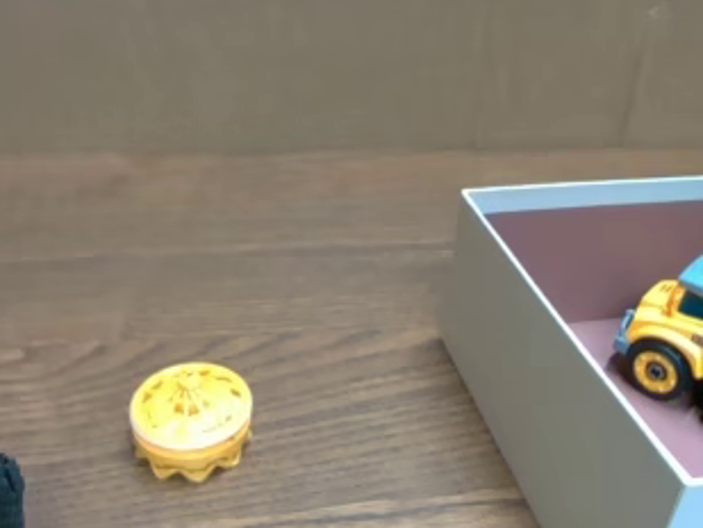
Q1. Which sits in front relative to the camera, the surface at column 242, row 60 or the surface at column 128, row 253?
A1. surface at column 128, row 253

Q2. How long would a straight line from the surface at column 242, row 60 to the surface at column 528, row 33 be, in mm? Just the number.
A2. 233

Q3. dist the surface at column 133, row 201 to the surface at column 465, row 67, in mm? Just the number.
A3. 284

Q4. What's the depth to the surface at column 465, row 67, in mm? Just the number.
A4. 600

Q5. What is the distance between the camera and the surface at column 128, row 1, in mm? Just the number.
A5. 537

